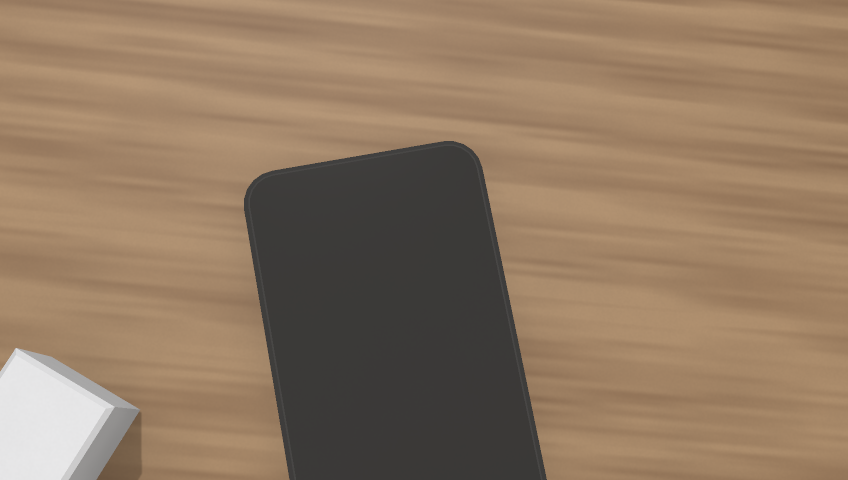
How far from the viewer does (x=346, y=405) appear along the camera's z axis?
0.314m

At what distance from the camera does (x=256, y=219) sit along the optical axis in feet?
1.057

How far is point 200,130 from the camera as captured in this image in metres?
0.335

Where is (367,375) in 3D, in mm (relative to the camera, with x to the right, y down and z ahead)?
(-17, 40, 316)

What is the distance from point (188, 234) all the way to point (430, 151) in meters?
0.078

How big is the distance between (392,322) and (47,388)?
3.84 inches

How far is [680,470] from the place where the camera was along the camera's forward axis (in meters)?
0.325

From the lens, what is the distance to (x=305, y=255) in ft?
1.054

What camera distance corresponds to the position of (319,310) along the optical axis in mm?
319

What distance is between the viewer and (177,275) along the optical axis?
12.84 inches

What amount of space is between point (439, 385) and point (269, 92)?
0.346ft

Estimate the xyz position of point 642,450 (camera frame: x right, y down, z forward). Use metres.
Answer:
(0.066, 0.063, 0.325)

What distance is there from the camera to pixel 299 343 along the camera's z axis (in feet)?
1.039

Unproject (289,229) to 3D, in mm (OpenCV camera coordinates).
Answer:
(-40, -3, 322)

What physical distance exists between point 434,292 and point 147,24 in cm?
12.4

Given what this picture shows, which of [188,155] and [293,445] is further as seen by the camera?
[188,155]

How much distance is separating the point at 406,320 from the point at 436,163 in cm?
4.9

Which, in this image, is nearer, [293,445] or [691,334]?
[293,445]

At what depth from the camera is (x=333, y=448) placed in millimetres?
312

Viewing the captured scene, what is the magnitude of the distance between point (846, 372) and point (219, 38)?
0.724 ft
